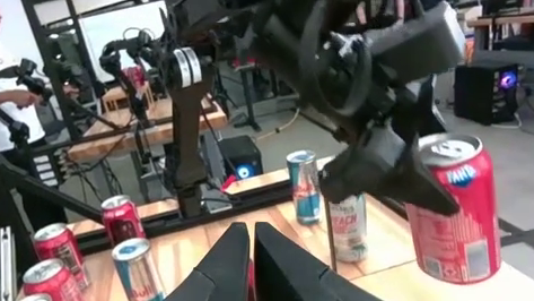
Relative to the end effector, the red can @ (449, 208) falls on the right.
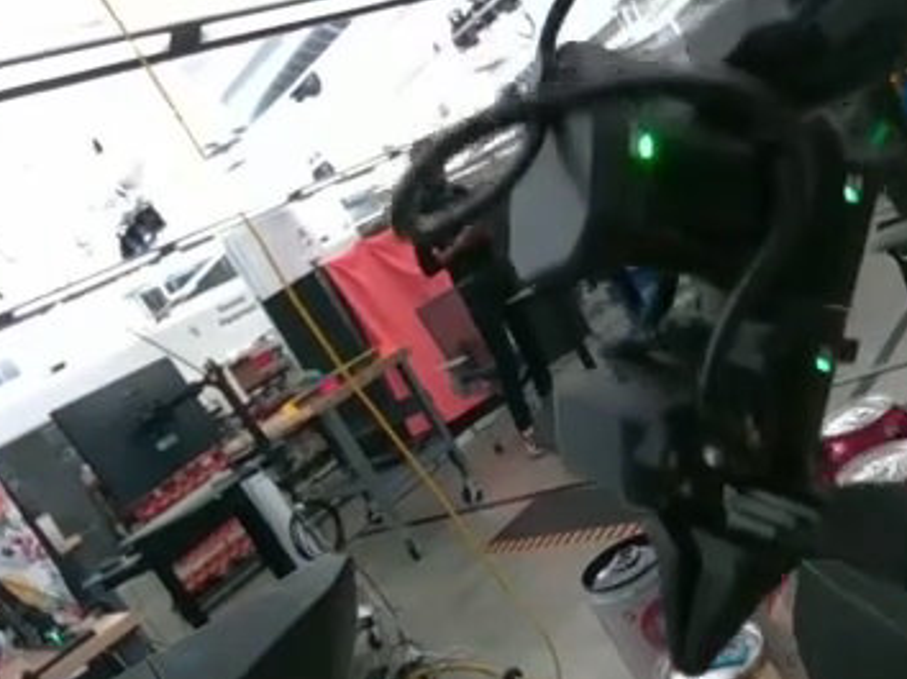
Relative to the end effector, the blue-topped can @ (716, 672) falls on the right.
